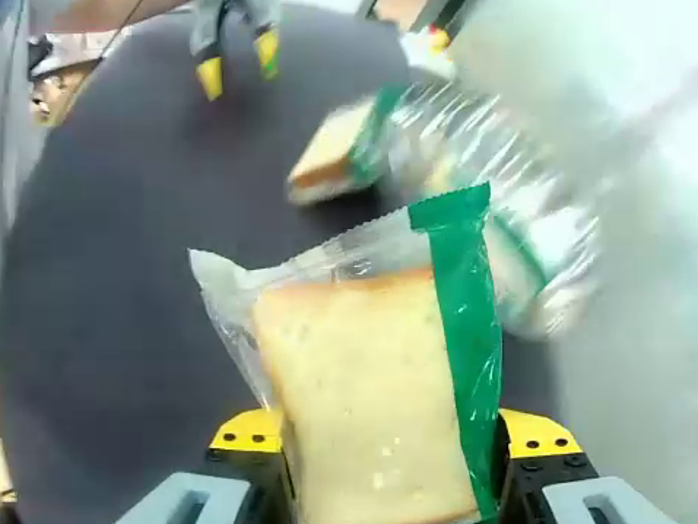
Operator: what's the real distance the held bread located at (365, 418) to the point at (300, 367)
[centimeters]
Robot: 2.5
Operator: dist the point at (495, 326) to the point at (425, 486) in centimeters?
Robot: 5.4
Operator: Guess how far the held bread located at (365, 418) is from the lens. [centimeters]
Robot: 8.2
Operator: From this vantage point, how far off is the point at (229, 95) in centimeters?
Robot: 33.2
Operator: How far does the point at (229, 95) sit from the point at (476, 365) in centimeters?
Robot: 39.7
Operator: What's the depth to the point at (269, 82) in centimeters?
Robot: 36.2
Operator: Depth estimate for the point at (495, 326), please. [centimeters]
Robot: 8.4
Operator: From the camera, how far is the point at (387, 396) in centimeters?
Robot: 8.3
